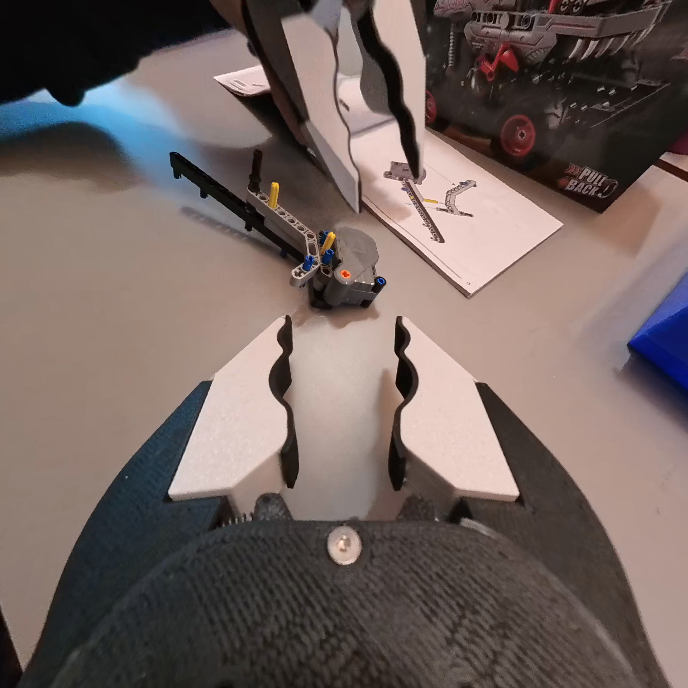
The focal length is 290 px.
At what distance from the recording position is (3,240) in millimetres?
200

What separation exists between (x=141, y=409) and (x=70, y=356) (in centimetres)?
5.7

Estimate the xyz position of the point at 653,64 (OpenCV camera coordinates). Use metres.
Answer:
(0.204, -0.184, 0.191)

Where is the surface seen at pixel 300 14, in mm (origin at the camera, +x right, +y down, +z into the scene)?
(-22, -167, 146)

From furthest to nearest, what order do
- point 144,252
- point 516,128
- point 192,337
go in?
point 516,128 > point 144,252 > point 192,337

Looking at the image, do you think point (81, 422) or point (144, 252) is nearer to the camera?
point (81, 422)

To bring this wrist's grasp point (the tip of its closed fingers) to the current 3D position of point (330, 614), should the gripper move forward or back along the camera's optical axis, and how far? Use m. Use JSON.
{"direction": "back", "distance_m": 0.111}

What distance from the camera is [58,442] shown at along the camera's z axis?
0.146m

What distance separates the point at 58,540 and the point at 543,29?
0.427 metres

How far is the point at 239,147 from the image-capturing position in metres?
0.266

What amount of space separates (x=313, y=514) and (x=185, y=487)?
3.80 inches

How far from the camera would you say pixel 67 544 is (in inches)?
5.05

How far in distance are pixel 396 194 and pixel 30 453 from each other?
0.293 metres

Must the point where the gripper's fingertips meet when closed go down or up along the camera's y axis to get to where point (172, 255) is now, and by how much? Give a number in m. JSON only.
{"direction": "up", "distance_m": 0.048}

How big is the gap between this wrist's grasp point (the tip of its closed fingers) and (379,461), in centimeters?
7.9

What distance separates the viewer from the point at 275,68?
152 millimetres

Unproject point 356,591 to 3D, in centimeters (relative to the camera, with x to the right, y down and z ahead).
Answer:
(0.2, 3.8, 4.4)

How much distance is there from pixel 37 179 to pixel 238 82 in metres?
0.216

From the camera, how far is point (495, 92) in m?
0.252

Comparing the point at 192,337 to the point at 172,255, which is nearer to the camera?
the point at 192,337

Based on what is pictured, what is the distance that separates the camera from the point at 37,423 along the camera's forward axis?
0.150 metres

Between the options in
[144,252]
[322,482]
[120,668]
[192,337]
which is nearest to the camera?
[120,668]

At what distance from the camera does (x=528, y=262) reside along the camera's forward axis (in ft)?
0.746

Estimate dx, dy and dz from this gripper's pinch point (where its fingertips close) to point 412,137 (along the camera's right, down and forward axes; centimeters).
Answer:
(4.6, -12.5, 4.3)

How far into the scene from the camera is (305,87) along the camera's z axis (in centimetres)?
16.0

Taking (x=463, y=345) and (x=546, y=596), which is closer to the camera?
(x=546, y=596)
